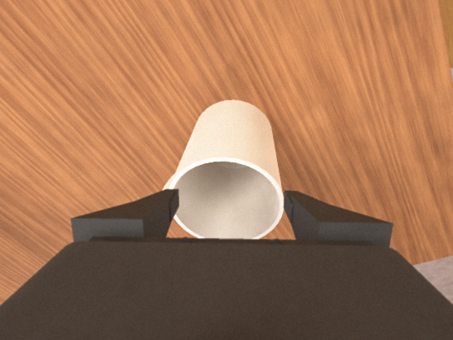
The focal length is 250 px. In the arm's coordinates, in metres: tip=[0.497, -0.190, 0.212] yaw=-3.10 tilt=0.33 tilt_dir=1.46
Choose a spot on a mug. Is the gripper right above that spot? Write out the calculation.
Mug: at (229, 184)
Going straight down, the gripper lands at: (238, 116)
Offset right in the picture ~ -0.007 m
Offset up in the picture ~ -0.070 m
Picture right, in the arm's axes = (cos(yaw), sin(yaw)) = (cos(-3.10), sin(-3.10)) = (-0.999, -0.042)
Picture up, in the arm's axes = (-sin(yaw), cos(yaw)) = (0.042, -0.999)
Move = offset right * picture right + offset up * picture up = -0.007 * (-0.999, -0.042) + (-0.070) * (0.042, -0.999) = (0.004, 0.070) m
Goal = tip + move = (0.497, -0.190) + (0.004, 0.070) = (0.501, -0.120) m
Length of the move = sqrt(0.004**2 + 0.070**2) = 0.070 m
Lined up (within 0.02 m)? 0.070 >= 0.02, so no
